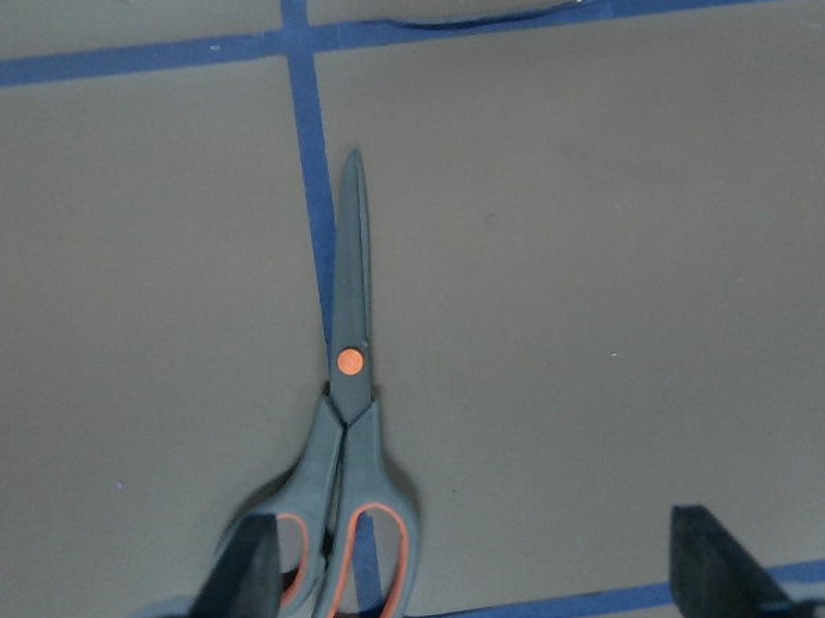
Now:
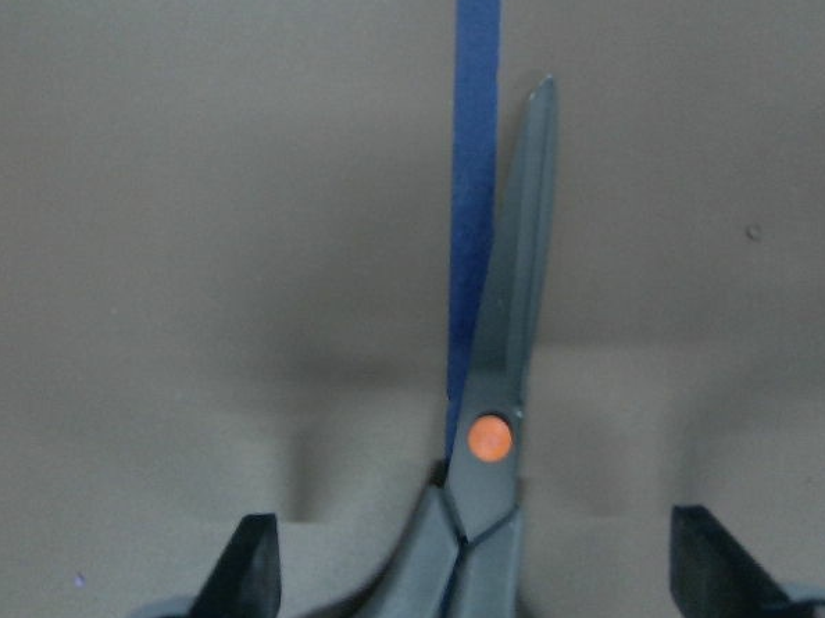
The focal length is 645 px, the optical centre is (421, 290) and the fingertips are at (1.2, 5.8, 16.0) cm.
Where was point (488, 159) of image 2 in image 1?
[327, 199]
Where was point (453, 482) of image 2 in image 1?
[333, 390]
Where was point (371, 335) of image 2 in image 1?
[273, 311]
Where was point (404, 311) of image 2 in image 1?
[291, 295]
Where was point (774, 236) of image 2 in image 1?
[503, 220]
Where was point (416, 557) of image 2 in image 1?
[318, 438]
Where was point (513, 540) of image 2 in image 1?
[373, 419]
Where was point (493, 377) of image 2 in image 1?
[347, 325]
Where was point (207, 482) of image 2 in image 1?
[188, 411]
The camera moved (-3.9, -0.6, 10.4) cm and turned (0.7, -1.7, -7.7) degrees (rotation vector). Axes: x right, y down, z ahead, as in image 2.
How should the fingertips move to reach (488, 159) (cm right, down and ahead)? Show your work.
In image 1: (327, 199)
Lens distortion: small
Corrected for the turn = (327, 199) rotated by (-0.7, 1.7, 7.7) degrees = (359, 197)
Parallax in x = 359 − 488 = -129 px
Pixels from centre = 359 − 421 = -62 px
Depth = (focal length × move right − pixels from centre × move ahead) ÷ parallax = (645 × (-3.9) − (-62) × 10.4) ÷ (-129) = (-2515.5 − (-644.8)) ÷ (-129) = -1870.7 ÷ (-129) = 14.5 cm
Right of the camera = (x − centre x) × depth ÷ focal length = (488 − 421) × 14.5 ÷ 645 = 1.5 cm
Down from the camera = (y − centre y) × depth ÷ focal length = (159 − 290) × 14.5 ÷ 645 = -2.9 cm
From the fingertips = (right, down, depth) − fingertips = (1.5, -2.9, 14.5) − (1.2, 5.8, 16.0) = (0.3, -8.7, -1.5) cm
Between the fingers? no
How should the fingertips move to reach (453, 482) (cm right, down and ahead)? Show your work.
In image 1: (333, 390)
Lens distortion: small
Corrected for the turn = (333, 390) rotated by (-0.7, 1.7, 7.7) degrees = (339, 386)
Parallax in x = 339 − 453 = -114 px
Pixels from centre = 339 − 421 = -82 px
Depth = (focal length × move right − pixels from centre × move ahead) ÷ parallax = (645 × (-3.9) − (-82) × 10.4) ÷ (-114) = (-2515.5 − (-852.8)) ÷ (-114) = -1662.7 ÷ (-114) = 14.6 cm
Right of the camera = (x − centre x) × depth ÷ focal length = (453 − 421) × 14.6 ÷ 645 = 0.7 cm
Down from the camera = (y − centre y) × depth ÷ focal length = (482 − 290) × 14.6 ÷ 645 = 4.3 cm
From the fingertips = (right, down, depth) − fingertips = (0.7, 4.3, 14.6) − (1.2, 5.8, 16.0) = (-0.5, -1.5, -1.4) cm
Between the fingers? maybe
